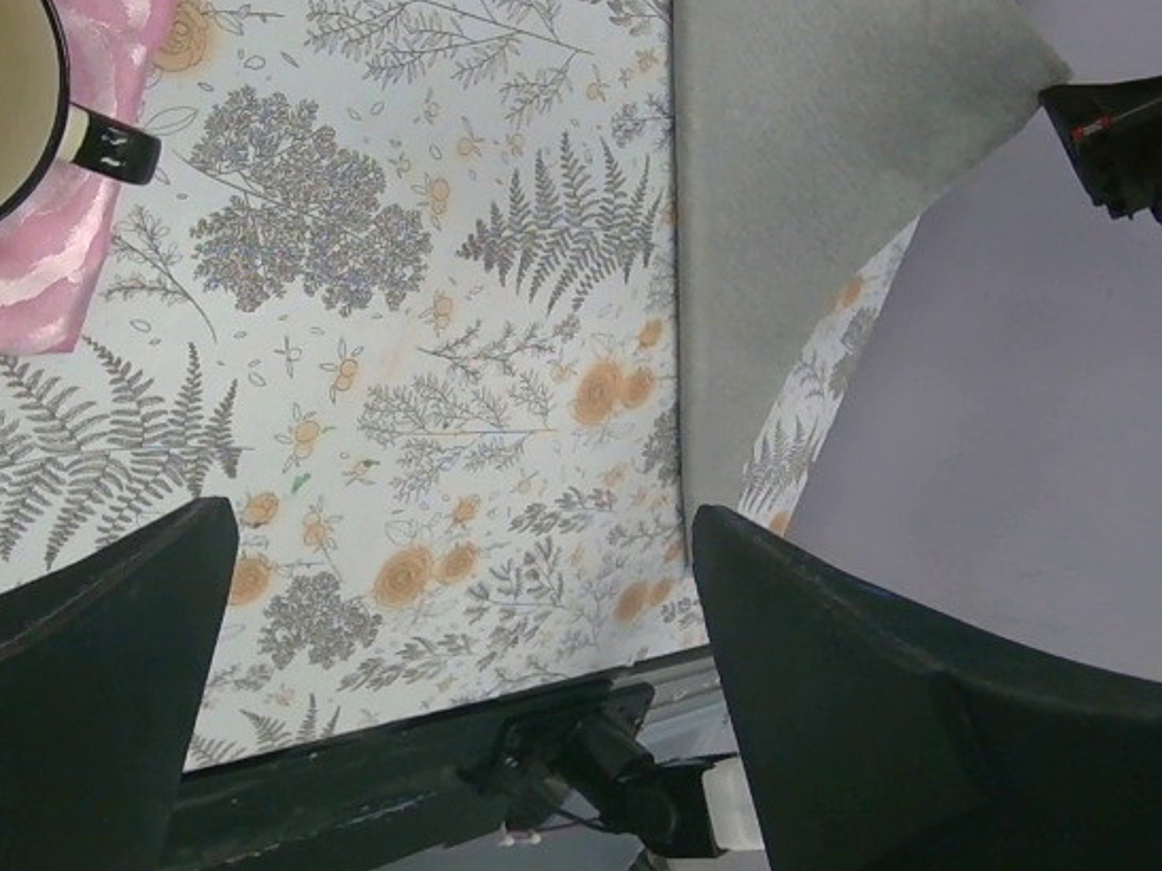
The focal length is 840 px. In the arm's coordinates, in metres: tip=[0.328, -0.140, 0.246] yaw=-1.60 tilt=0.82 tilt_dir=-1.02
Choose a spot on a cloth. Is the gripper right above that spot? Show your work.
Cloth: at (9, 292)
Going straight down, the gripper lands at: (67, 267)
Error right in the picture ≈ -0.020 m
Error up in the picture ≈ -0.005 m
Picture right, in the arm's axes = (cos(yaw), sin(yaw)) = (cos(-1.60), sin(-1.60)) = (-0.029, -1.000)
Picture up, in the arm's axes = (-sin(yaw), cos(yaw)) = (1.000, -0.029)
Move = error right × picture right + error up × picture up = -0.020 × (-0.029, -1.000) + (-0.005) × (1.000, -0.029) = (-0.004, 0.020) m
Goal = tip + move = (0.328, -0.140) + (-0.004, 0.020) = (0.324, -0.120) m
Distance to move = √((-0.004)² + 0.020²) = 0.02040 m
Lined up (within 0.02 m)? 0.02040 ≥ 0.02, so no
